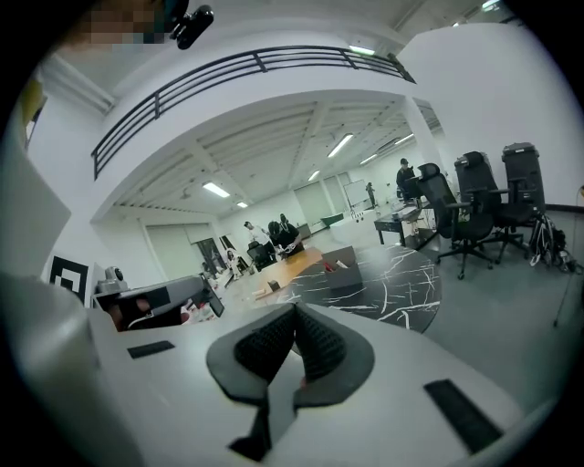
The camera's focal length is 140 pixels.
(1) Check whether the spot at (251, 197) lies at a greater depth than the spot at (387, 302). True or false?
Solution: true
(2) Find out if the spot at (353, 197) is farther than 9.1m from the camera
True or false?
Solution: false
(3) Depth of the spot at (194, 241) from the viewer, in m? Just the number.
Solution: 4.14
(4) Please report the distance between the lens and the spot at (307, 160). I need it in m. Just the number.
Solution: 4.12
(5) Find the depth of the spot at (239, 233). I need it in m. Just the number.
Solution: 5.08
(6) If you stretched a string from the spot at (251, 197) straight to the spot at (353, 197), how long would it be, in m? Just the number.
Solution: 3.90
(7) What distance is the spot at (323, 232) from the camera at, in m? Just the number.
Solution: 5.57
